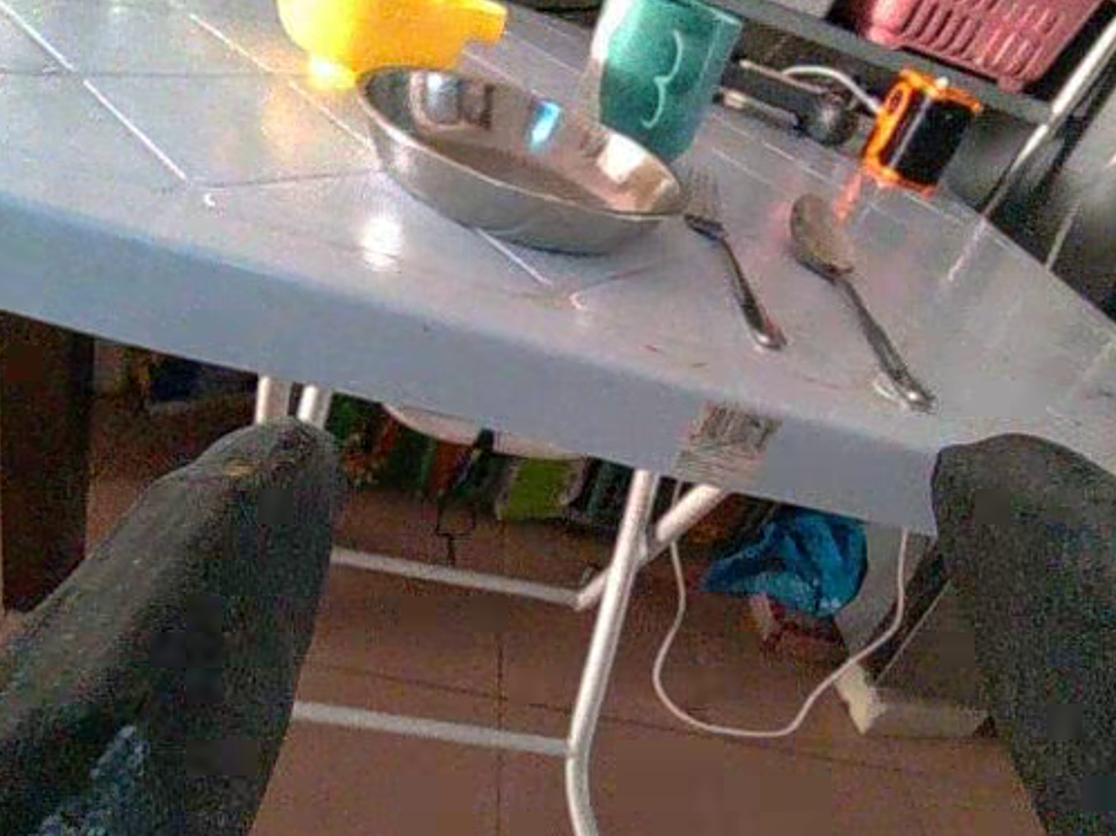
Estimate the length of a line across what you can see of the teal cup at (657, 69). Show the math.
Actual size: about 7.0 cm
Endpoints: (601, 46), (713, 93)
Apparent size = sqrt((713 - 601)^2 + (93 - 46)^2) = 121 px
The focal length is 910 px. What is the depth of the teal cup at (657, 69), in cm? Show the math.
Depth = focal length * actual size / apparent size = 910 * 7.0 / 121 = 52.6 cm
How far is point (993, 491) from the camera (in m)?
0.09
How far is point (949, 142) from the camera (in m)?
0.82
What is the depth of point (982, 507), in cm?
9.2
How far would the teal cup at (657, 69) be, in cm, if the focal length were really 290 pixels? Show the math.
Depth = focal length * actual size / apparent size = 290 * 7.0 / 121 = 16.8 cm
